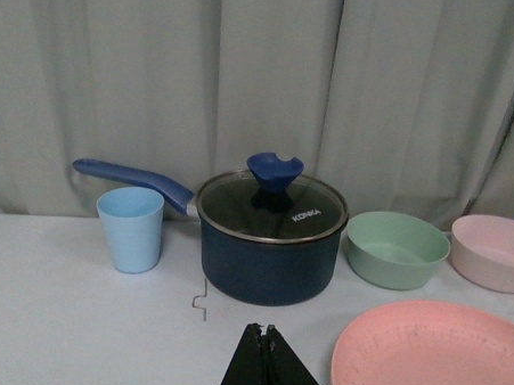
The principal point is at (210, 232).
1. Provide the 3D position vector of the blue cup in the camera's frame, axes x forward, y right, z down, in m.
(0.529, -0.081, 0.026)
